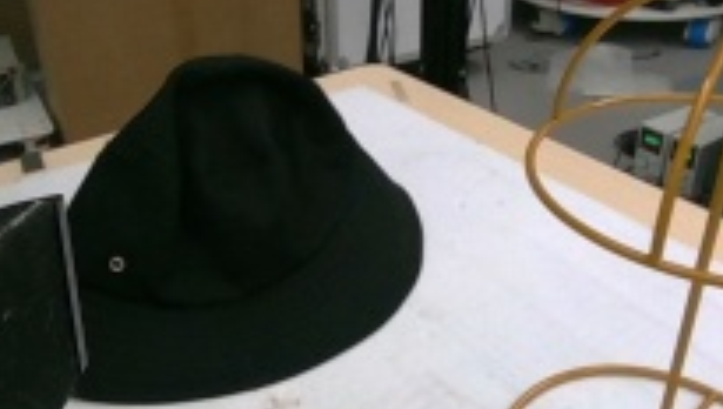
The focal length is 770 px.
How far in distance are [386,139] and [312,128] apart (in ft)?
0.746

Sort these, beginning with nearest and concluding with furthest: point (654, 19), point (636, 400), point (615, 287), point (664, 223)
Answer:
1. point (664, 223)
2. point (636, 400)
3. point (615, 287)
4. point (654, 19)

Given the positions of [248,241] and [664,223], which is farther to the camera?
[248,241]

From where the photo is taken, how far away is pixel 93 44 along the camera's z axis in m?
2.065

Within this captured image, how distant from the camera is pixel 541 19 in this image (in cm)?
318.6

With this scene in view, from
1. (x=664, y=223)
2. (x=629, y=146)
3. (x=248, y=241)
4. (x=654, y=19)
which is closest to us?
(x=664, y=223)

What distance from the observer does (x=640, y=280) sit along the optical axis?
1.776 ft

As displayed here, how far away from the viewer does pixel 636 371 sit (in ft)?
1.493

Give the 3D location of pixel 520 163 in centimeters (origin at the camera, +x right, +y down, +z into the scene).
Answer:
(14.4, -3.7, 70.0)

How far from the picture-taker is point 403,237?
0.566 m

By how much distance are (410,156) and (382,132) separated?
0.062 meters

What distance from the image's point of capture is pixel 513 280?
1.788ft

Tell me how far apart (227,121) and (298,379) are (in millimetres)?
167

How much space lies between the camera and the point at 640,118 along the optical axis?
2.489 m

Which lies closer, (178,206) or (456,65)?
(178,206)

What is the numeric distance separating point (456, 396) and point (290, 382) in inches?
3.87

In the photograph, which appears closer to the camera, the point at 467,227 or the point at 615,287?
the point at 615,287

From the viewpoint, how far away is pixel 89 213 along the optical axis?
0.479m

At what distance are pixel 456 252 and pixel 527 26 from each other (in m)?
2.872

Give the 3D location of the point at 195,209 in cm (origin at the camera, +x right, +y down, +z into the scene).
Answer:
(-10.2, 0.3, 47.3)

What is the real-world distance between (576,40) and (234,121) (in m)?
2.851

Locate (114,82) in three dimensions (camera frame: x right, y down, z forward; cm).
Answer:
(-69.5, -34.3, 214.1)

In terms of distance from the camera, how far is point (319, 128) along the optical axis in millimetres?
535
